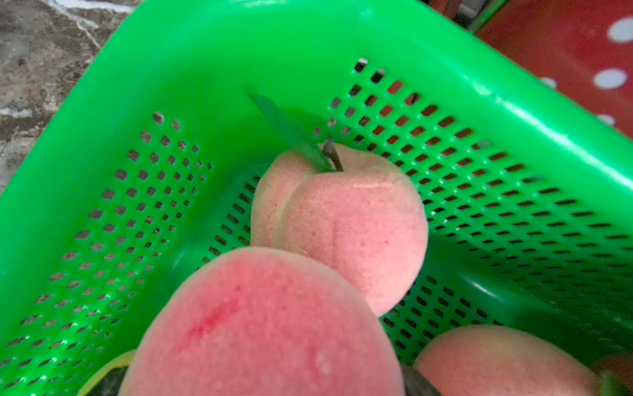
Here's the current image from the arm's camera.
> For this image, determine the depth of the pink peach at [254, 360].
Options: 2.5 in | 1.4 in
2.5 in
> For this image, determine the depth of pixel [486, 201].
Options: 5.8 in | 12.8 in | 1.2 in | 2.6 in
5.8 in
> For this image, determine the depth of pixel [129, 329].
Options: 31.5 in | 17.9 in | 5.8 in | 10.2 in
5.8 in
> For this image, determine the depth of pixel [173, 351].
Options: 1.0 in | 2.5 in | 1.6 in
2.5 in
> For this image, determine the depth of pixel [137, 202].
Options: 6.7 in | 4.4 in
4.4 in
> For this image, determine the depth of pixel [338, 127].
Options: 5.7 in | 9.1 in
5.7 in
